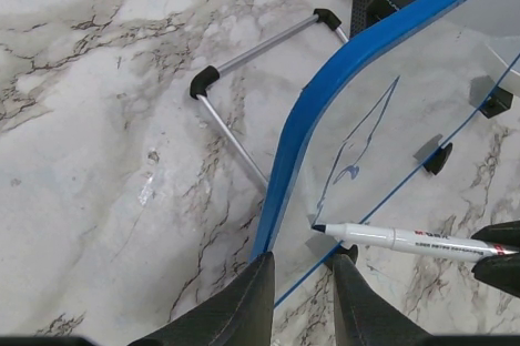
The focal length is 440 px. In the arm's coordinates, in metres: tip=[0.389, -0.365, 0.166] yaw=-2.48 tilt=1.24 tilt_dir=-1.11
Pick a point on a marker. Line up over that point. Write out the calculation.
Marker: pixel (414, 242)
Where the gripper would land: (198, 301)
Gap right in the image ≈ 0.055 m
Gap up in the image ≈ 0.015 m
Image right, in the arm's axes = (cos(yaw), sin(yaw)) = (cos(-2.48), sin(-2.48)) = (-0.789, -0.614)
Image up, in the arm's axes = (-sin(yaw), cos(yaw)) = (0.614, -0.789)
Move = gap right × image right + gap up × image up = 0.055 × (-0.789, -0.614) + 0.015 × (0.614, -0.789) = (-0.034, -0.046) m
Goal = tip + move = (0.389, -0.365) + (-0.034, -0.046) = (0.355, -0.411) m
Distance to move = √((-0.034)² + (-0.046)²) = 0.057 m
Already lined up (within 0.02 m)? 0.057 ≥ 0.02, so no
